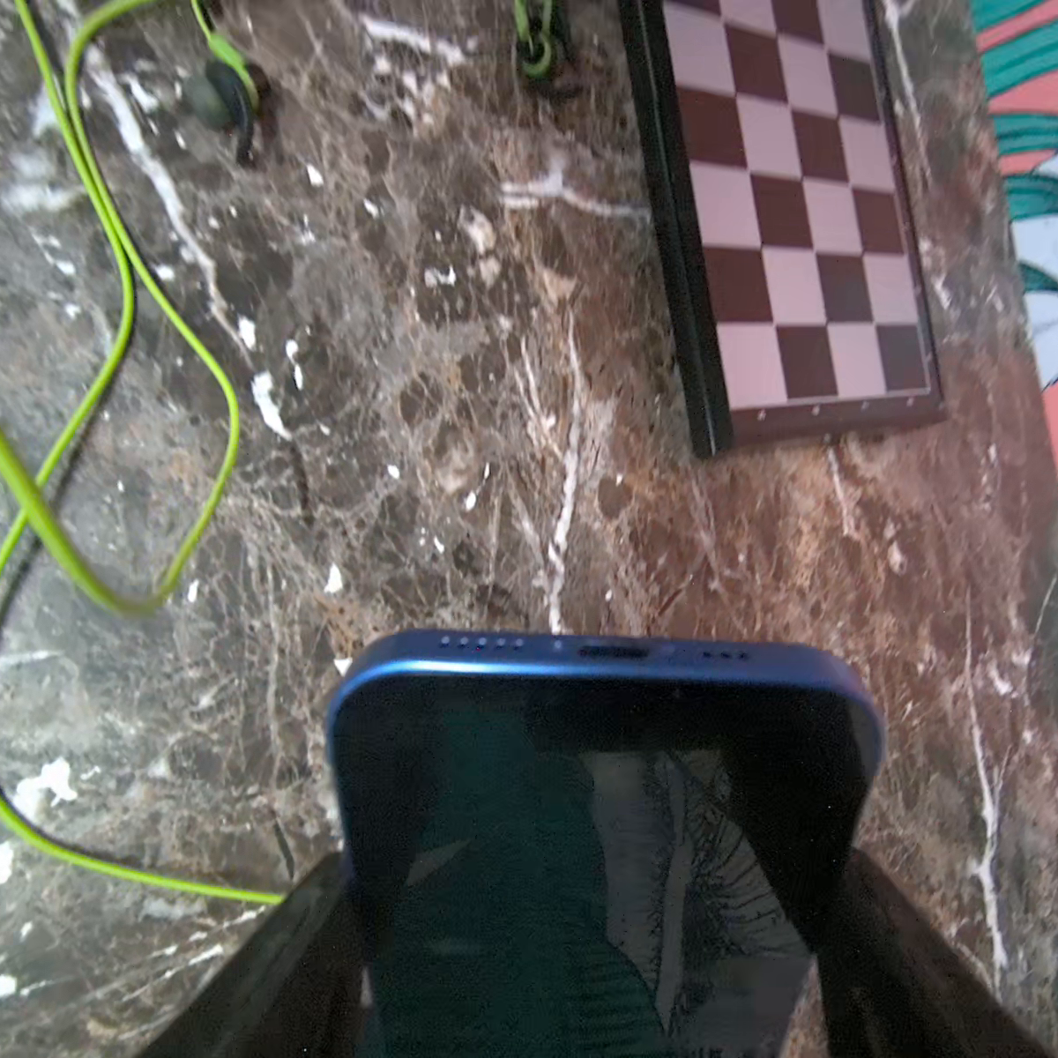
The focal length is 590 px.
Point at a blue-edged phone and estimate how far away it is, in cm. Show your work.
Position in the image: (600, 802)
Edges: (346, 844), (849, 844)
Span in pixels = 849 - 346 = 503 px
Actual span: about 6.6 cm
Depth = focal length * actual span / span in pixels = 590 * 6.6 / 503 = 7.7 cm
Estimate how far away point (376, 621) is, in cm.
20.5
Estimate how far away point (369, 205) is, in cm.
21.6
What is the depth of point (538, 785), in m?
0.074
